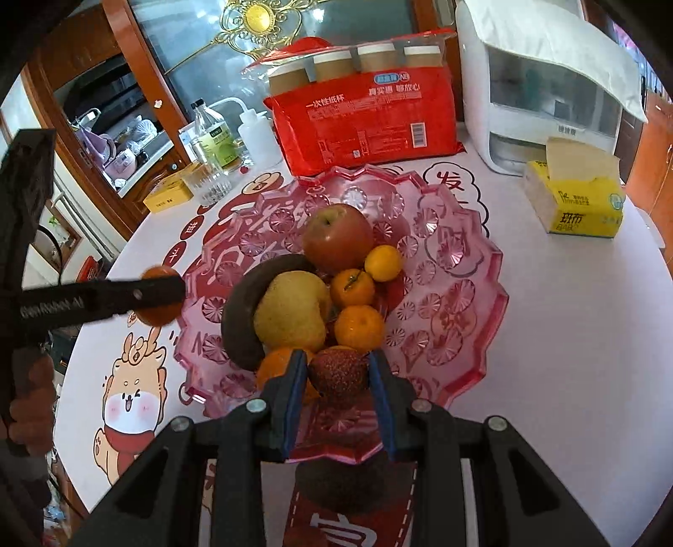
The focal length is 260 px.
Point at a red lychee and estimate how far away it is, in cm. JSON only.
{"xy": [339, 377], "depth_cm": 11.2}
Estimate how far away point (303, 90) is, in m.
0.27
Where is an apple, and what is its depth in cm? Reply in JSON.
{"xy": [339, 242], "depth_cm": 21.9}
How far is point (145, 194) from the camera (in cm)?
109.2
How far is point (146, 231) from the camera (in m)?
0.50
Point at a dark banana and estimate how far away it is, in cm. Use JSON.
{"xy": [240, 320], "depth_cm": 20.2}
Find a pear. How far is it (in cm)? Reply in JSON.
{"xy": [290, 312], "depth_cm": 17.7}
